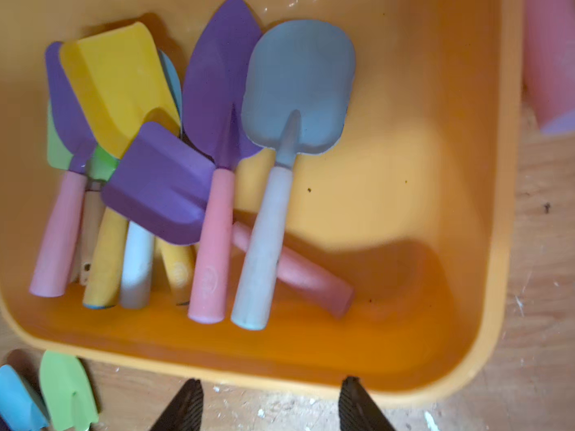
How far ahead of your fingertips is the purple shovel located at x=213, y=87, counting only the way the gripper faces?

~16.2 cm

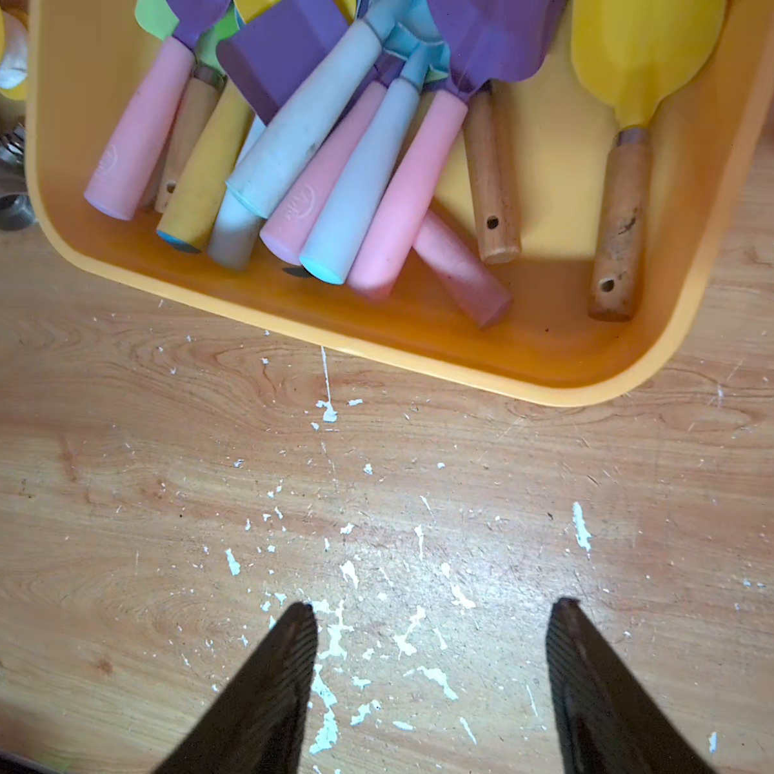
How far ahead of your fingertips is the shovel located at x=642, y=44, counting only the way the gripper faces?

~20.1 cm

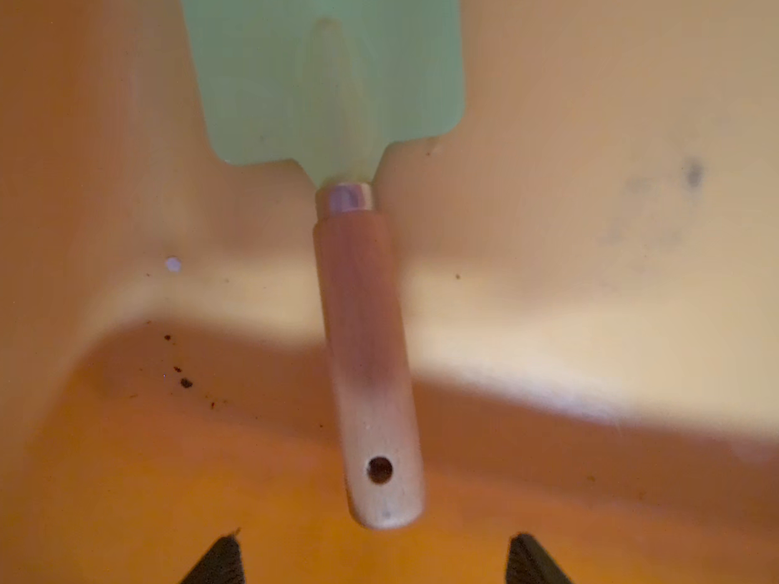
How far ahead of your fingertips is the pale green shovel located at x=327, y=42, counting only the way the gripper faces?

~7.3 cm

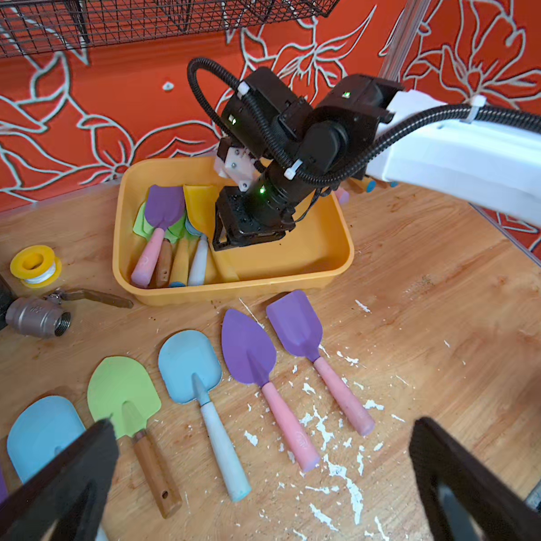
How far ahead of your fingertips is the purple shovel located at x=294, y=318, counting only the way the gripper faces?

~31.1 cm

